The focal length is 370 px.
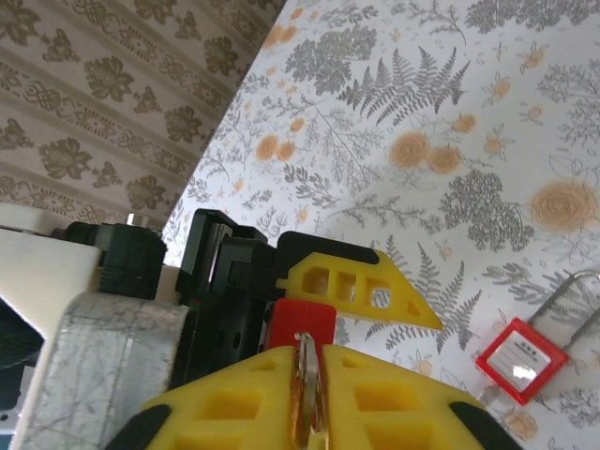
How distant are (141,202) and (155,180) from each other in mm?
48

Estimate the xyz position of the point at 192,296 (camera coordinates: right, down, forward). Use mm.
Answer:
(-43, 28, 144)

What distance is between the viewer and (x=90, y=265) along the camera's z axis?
0.288ft

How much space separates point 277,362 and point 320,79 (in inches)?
18.88

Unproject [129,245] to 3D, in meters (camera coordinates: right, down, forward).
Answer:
(-0.043, 0.005, 0.091)

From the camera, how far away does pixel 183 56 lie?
24.65 inches

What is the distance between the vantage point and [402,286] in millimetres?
143

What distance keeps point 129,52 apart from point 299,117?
1.002 feet

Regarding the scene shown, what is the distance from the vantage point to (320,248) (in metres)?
0.143

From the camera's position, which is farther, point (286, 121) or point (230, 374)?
point (286, 121)

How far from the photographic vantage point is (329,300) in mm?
140

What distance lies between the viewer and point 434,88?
38.3 cm

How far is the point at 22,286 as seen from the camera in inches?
3.27

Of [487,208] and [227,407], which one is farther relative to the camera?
[487,208]

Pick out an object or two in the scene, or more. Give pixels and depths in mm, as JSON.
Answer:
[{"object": "flowered table", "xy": [487, 112], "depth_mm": 339}]

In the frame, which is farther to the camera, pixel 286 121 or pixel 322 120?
pixel 286 121

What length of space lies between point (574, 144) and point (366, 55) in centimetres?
26.6

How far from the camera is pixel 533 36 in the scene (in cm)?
33.5
